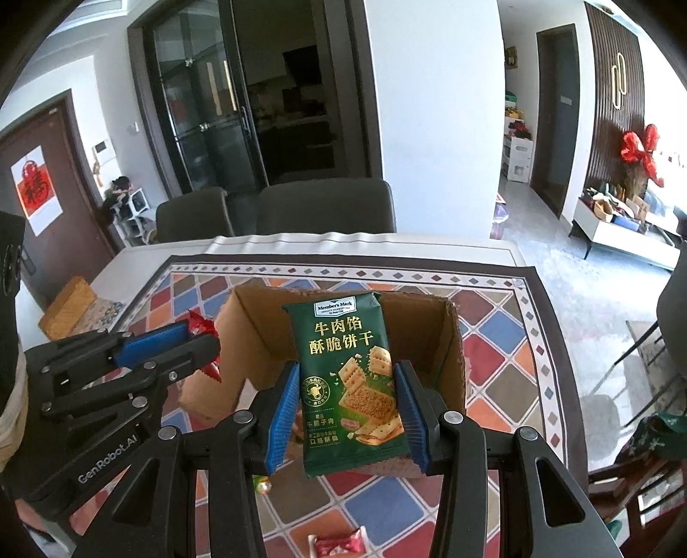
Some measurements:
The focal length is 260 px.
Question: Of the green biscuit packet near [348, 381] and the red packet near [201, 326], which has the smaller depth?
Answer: The green biscuit packet.

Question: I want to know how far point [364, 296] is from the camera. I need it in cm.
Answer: 12.7 cm.

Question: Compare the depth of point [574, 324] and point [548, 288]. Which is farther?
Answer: Point [548, 288].

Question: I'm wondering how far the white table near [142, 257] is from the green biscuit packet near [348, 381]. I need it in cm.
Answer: 98.5 cm.

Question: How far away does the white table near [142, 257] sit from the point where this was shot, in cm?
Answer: 73.7 cm.

